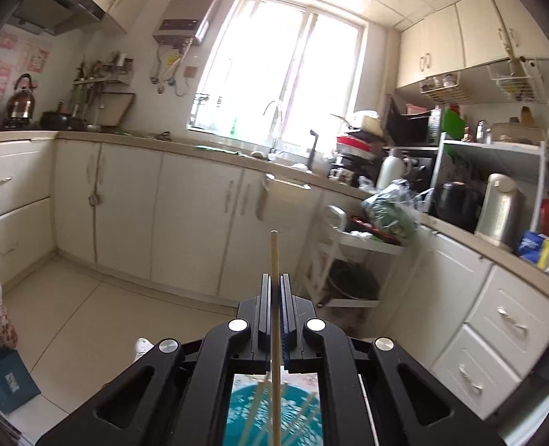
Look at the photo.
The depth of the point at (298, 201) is 34 inches.
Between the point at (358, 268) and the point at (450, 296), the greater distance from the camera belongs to the point at (358, 268).
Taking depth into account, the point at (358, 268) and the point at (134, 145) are 47 inches apart.
